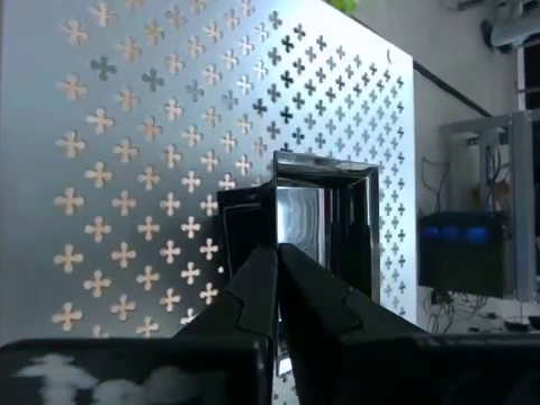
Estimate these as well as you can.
the point at column 356, row 159 depth estimate (metres): 0.20
farther item, the point at column 469, row 221 vs the point at column 450, row 50: point at column 450, row 50
the point at column 28, row 152 depth (metres): 0.09
the point at column 474, row 95 depth (metres): 3.05
depth order the point at column 433, row 300 vs the point at column 78, row 119 - farther: point at column 433, row 300
